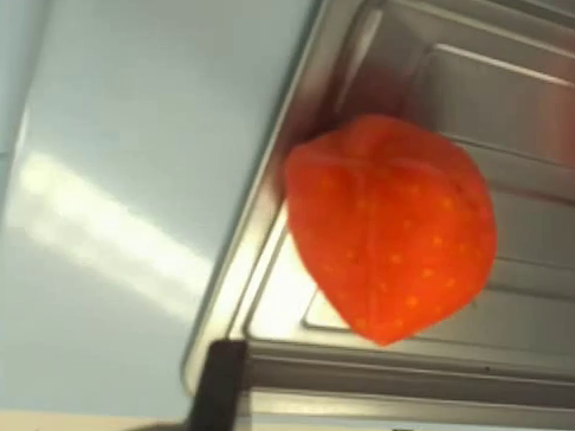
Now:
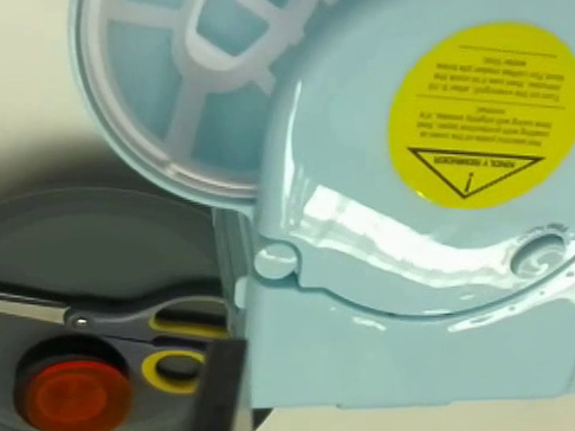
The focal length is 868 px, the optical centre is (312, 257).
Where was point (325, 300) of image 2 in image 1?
out of view
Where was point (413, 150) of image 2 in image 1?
out of view
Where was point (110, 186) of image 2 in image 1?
out of view
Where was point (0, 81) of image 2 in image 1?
out of view
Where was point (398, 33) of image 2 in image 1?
out of view
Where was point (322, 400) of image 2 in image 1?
out of view
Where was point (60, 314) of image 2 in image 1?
out of view
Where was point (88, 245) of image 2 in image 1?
out of view
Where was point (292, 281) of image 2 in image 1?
out of view
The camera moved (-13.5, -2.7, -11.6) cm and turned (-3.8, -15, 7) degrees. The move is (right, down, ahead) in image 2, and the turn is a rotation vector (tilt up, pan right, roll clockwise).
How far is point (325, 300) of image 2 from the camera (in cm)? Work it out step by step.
In image 1: out of view, so can't triangulate
Estimated depth: about 30.9 cm
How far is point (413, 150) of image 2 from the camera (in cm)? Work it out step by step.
In image 1: out of view, so can't triangulate
Estimated depth: about 27.9 cm
